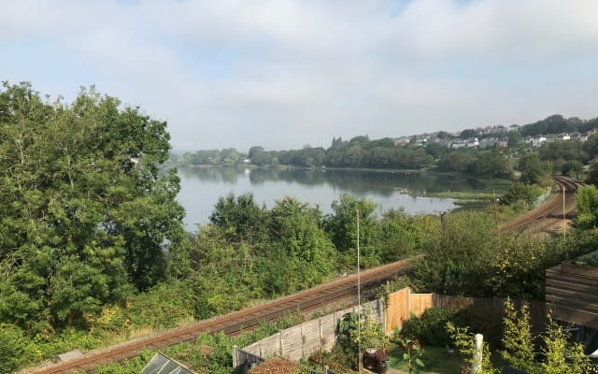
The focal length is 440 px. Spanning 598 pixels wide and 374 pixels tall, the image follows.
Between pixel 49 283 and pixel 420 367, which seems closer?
pixel 420 367

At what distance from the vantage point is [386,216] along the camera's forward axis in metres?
31.4

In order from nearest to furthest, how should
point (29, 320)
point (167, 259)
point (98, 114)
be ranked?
point (29, 320) < point (98, 114) < point (167, 259)

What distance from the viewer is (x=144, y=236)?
20.1m

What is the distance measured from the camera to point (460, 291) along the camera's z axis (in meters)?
16.1

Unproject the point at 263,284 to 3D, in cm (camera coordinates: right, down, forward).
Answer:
(-174, 473, 2144)

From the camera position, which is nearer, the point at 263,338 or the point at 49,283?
the point at 263,338

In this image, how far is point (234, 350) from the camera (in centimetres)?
1136

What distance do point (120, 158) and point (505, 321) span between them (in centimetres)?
1550

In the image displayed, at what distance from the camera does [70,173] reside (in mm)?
16047

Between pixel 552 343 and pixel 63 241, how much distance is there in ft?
49.6

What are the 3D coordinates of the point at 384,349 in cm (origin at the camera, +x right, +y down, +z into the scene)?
(259, 492, 1343)

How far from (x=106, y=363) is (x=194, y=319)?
5.28 meters

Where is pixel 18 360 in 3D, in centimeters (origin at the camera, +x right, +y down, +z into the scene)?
(-854, 527, 1346)

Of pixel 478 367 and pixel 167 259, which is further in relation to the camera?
pixel 167 259

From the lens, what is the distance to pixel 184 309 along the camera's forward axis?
1861 cm

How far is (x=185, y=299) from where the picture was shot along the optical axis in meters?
19.1

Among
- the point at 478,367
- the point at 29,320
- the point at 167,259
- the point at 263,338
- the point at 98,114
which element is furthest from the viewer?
the point at 167,259

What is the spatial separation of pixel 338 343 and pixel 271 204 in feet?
152

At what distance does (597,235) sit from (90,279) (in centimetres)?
1822

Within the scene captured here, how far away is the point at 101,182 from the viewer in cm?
1647

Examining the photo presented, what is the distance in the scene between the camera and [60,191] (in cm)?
1563

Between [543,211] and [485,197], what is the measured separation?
28782mm
